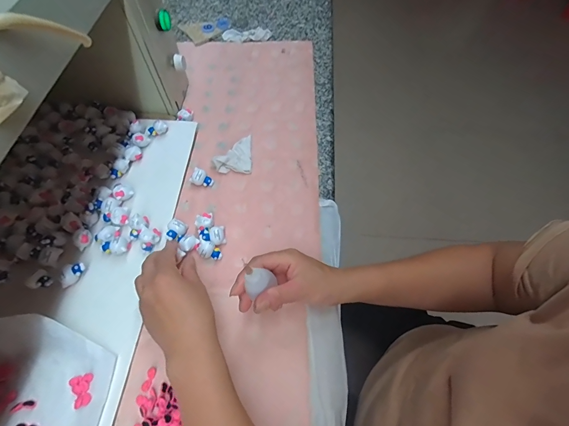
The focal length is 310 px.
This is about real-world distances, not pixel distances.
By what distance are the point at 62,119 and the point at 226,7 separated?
1.664ft

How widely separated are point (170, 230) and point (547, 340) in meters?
0.415

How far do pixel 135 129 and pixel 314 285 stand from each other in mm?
395

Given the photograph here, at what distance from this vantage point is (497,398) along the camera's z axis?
0.789 ft

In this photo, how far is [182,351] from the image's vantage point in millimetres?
287

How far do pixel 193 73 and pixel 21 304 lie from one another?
1.643 ft

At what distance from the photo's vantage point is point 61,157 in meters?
0.486

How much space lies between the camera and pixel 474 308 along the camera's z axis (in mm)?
375

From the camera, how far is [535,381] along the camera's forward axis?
0.729 feet

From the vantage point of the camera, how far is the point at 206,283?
1.321 ft

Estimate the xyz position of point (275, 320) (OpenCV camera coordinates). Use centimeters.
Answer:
(-1.1, 13.6, 38.6)

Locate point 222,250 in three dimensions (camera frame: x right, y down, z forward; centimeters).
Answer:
(-8.6, 5.2, 42.8)

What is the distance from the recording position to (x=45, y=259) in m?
0.395

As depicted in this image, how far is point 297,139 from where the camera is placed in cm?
53.1

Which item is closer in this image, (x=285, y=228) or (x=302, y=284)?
(x=302, y=284)

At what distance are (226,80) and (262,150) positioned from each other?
0.693 ft

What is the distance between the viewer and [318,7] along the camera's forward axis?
77.6 centimetres

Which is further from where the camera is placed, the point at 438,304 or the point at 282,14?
the point at 282,14

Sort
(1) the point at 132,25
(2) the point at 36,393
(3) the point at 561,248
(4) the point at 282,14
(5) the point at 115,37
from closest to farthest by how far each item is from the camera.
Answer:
(3) the point at 561,248, (2) the point at 36,393, (1) the point at 132,25, (5) the point at 115,37, (4) the point at 282,14

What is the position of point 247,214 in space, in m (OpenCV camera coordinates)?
(-0.055, 0.002, 0.456)

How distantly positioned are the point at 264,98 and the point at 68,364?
1.659 feet

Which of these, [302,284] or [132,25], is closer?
[302,284]

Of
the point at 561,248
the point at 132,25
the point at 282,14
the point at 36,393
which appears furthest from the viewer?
the point at 282,14
